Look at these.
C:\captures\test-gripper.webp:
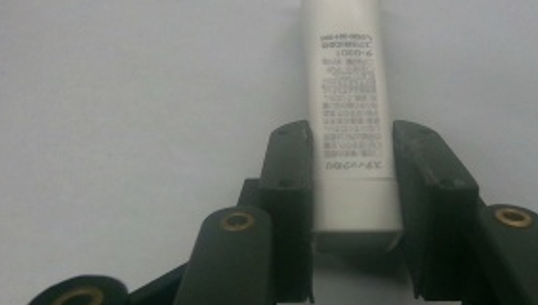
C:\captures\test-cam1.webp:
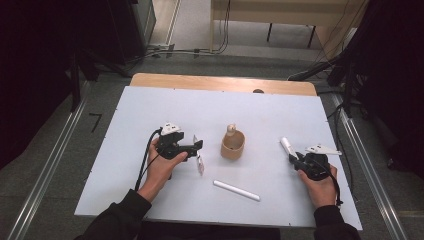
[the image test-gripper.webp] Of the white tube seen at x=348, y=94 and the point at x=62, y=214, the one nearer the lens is the white tube seen at x=348, y=94.
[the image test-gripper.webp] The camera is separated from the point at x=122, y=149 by twelve centimetres.
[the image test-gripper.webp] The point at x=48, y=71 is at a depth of fourteen centimetres.
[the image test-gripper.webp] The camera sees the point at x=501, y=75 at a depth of twelve centimetres.
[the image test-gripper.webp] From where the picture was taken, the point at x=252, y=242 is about six centimetres away.
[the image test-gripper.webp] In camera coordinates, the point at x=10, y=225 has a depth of twelve centimetres.
